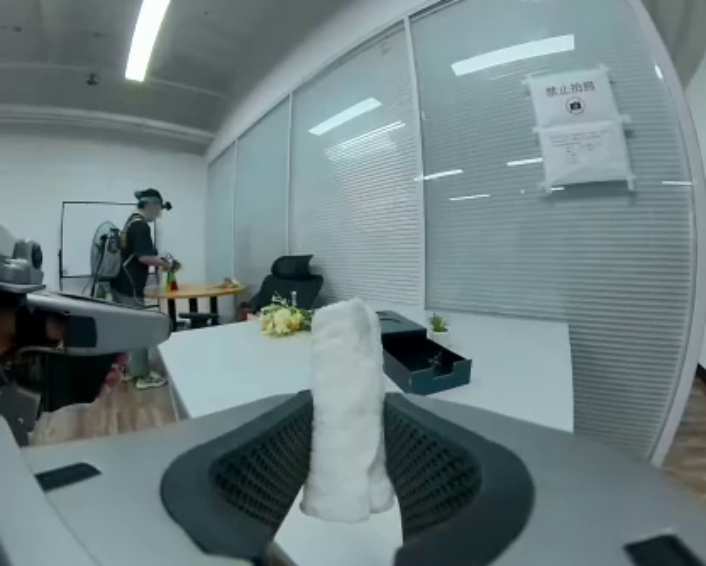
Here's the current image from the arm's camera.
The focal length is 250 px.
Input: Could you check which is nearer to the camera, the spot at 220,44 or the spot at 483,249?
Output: The spot at 483,249 sits closer.
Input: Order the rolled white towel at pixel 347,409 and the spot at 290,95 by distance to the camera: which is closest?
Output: The rolled white towel at pixel 347,409, by the look of it.
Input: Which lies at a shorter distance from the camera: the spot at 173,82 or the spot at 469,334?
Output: The spot at 469,334 is closest.
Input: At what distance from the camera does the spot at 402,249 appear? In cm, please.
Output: Roughly 127 centimeters from the viewpoint.
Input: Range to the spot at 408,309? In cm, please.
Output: About 120 centimeters.
